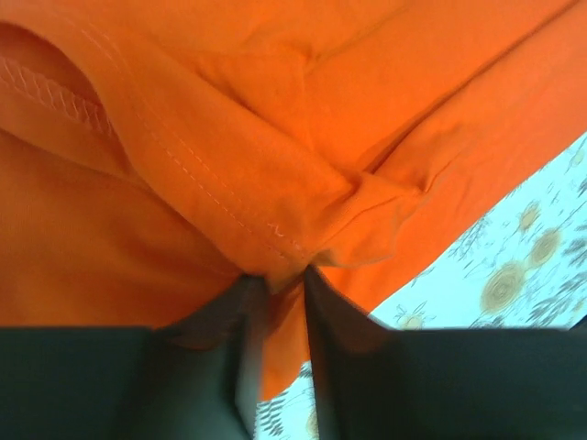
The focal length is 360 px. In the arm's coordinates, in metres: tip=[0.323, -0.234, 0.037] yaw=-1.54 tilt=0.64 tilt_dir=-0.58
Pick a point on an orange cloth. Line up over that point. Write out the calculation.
Orange cloth: at (194, 142)
Going straight down, the gripper lands at: (283, 266)
Offset right in the picture ≈ -0.031 m
Offset up in the picture ≈ 0.052 m
Picture right, in the arm's axes = (cos(yaw), sin(yaw)) = (cos(-1.54), sin(-1.54)) = (0.031, -1.000)
Picture up, in the arm's axes = (-sin(yaw), cos(yaw)) = (1.000, 0.031)
Move = offset right · picture right + offset up · picture up = -0.031 · (0.031, -1.000) + 0.052 · (1.000, 0.031) = (0.051, 0.033) m
Goal = tip + move = (0.323, -0.234) + (0.051, 0.033) = (0.374, -0.201) m
Distance to move = √(0.051² + 0.033²) = 0.061 m
Lined up before the move (within 0.02 m)? 0.061 ≥ 0.02, so no
